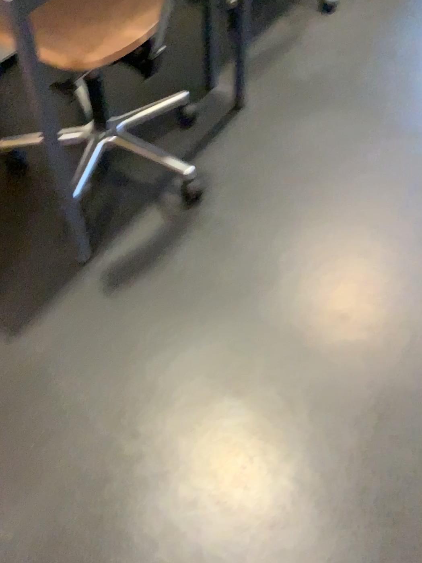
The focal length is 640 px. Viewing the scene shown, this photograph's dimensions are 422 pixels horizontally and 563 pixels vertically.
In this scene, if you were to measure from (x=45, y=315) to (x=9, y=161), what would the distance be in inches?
24.2

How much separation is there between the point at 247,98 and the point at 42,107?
67 centimetres

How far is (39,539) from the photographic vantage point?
1.21m

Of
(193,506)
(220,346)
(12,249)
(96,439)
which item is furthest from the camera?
(12,249)

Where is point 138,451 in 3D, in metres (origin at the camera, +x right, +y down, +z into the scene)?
(-0.15, 0.35, 1.32)

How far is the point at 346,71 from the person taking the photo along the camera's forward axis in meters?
2.15

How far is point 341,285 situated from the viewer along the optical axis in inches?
61.9

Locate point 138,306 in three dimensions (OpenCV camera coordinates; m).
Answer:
(-0.18, 0.06, 1.55)

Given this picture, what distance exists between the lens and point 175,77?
2.15 m

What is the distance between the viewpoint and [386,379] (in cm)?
141

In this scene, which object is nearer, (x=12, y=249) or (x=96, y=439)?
(x=96, y=439)

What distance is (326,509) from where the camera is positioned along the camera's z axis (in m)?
1.24

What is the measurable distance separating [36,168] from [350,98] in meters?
1.01

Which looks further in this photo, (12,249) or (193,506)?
(12,249)

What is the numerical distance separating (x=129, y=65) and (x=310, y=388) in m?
1.25

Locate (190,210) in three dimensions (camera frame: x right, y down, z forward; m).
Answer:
(-0.06, -0.20, 1.76)

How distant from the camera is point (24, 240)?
1.70 meters

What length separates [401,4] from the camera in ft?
7.94

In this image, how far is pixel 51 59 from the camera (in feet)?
4.57

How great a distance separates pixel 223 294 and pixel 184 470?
0.45m

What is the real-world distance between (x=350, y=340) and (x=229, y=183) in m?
0.60

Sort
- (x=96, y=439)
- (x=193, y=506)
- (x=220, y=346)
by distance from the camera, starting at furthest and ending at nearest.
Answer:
(x=220, y=346) → (x=96, y=439) → (x=193, y=506)
